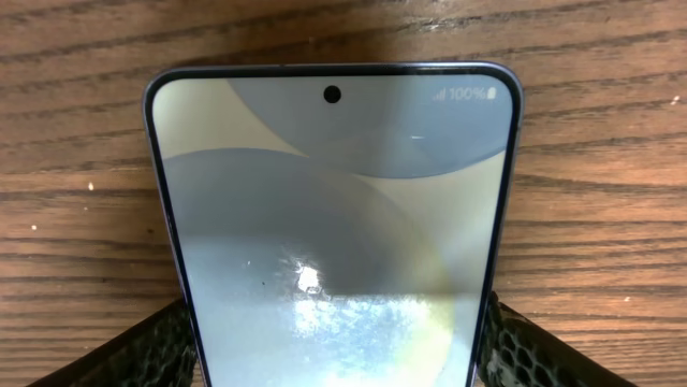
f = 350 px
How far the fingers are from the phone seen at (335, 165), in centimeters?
5
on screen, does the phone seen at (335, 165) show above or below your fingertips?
above
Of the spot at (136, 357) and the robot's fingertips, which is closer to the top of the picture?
the robot's fingertips
